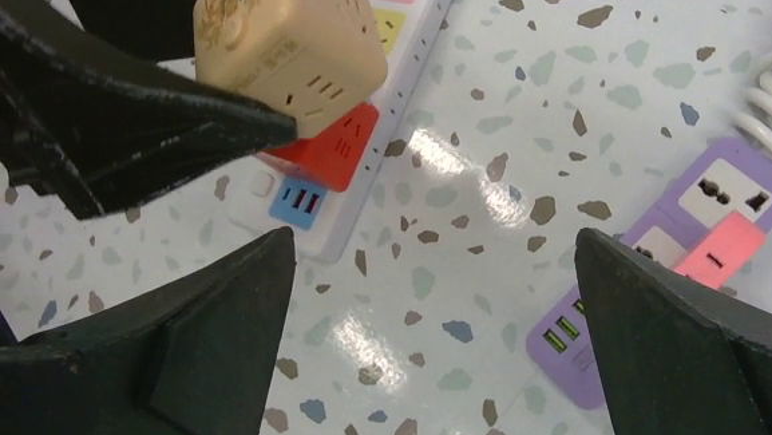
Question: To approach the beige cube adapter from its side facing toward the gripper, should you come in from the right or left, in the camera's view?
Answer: right

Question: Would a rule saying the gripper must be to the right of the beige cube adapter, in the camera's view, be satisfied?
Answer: yes

